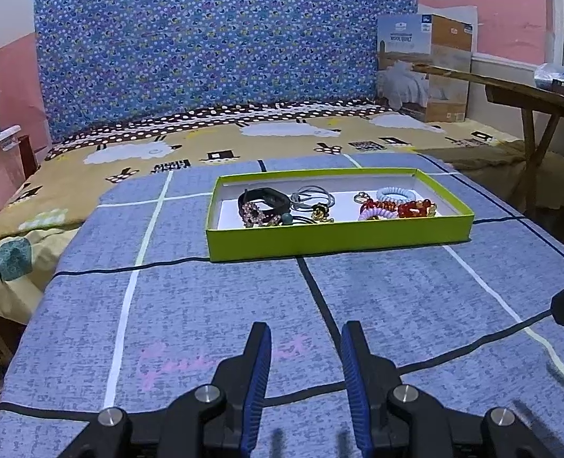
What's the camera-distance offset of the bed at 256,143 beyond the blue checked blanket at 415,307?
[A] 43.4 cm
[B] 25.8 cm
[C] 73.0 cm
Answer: [C] 73.0 cm
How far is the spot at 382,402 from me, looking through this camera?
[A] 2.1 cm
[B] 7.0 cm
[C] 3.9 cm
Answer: [B] 7.0 cm
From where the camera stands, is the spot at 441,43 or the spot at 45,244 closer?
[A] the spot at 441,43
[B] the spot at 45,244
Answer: [B] the spot at 45,244
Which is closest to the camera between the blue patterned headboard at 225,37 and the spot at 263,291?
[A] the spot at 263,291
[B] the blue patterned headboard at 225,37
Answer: [A] the spot at 263,291
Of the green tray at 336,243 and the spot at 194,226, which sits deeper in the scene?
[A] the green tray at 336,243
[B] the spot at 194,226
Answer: [B] the spot at 194,226
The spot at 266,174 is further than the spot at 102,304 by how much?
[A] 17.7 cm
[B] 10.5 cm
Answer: [A] 17.7 cm
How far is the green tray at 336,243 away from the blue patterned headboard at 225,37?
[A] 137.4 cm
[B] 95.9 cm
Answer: [A] 137.4 cm
